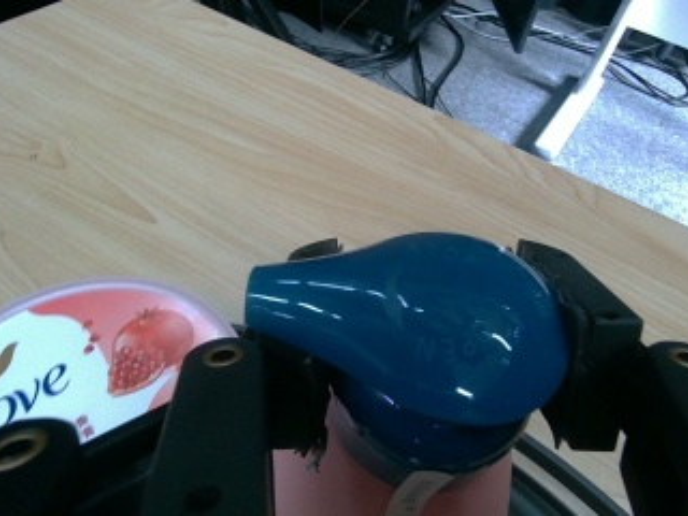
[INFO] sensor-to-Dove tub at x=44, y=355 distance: 141 mm.
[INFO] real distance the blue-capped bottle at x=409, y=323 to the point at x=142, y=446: 43 mm.
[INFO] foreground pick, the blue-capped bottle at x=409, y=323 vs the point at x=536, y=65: The blue-capped bottle at x=409, y=323.
